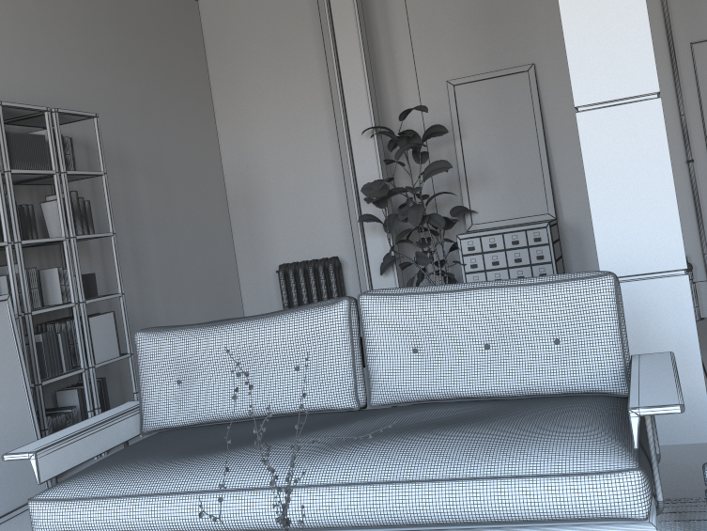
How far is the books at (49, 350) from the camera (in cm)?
519.6
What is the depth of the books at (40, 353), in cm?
514.4
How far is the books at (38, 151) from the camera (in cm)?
548.1
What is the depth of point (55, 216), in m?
5.444
